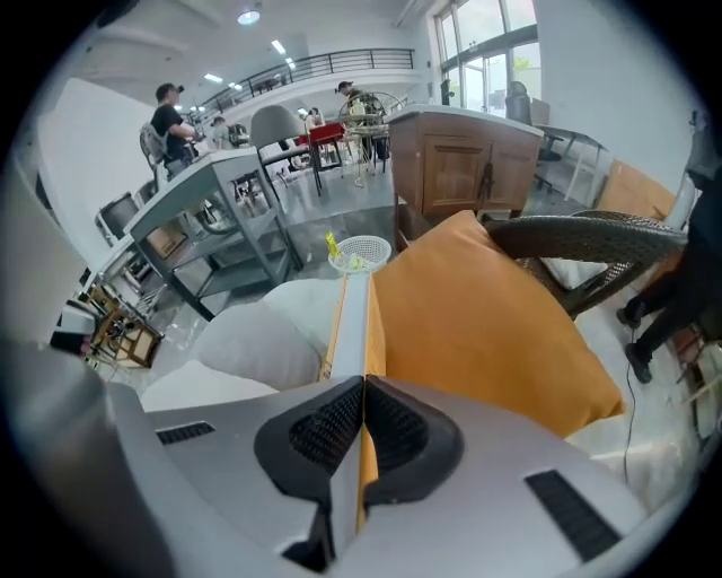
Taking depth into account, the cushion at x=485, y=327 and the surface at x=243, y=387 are forty-two centimetres apart.
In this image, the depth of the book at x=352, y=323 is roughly fourteen centimetres.
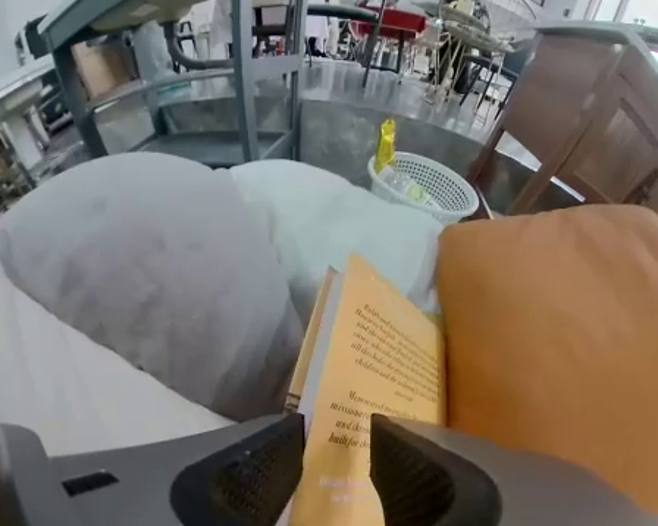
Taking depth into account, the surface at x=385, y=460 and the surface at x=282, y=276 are twenty-two centimetres apart.
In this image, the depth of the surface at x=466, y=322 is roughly twenty-three centimetres.
